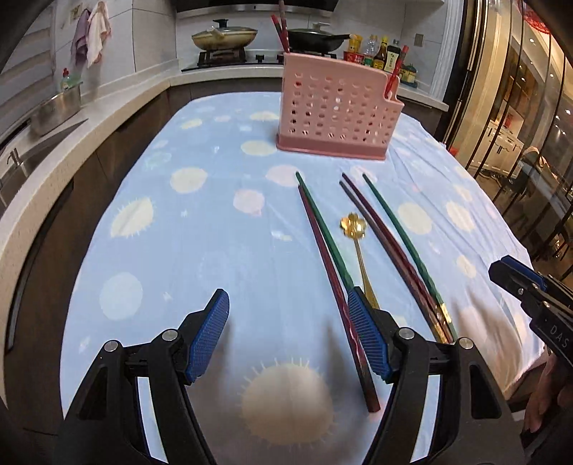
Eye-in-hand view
### Roughly how much farther back than pixel (x=439, y=338) is pixel (x=302, y=71)?
0.082 m more distance.

### Roughly how much farther back than pixel (x=229, y=403) is pixel (x=212, y=67)?
0.559 m more distance.

### Roughly how much farther back than pixel (x=283, y=365) is pixel (x=284, y=147)?
0.180 m more distance.

### Can you estimate how far pixel (x=212, y=67) is from pixel (x=284, y=147)?
I get 0.710 m.

### Give me the depth of pixel (x=300, y=189).
Around 0.252 m.

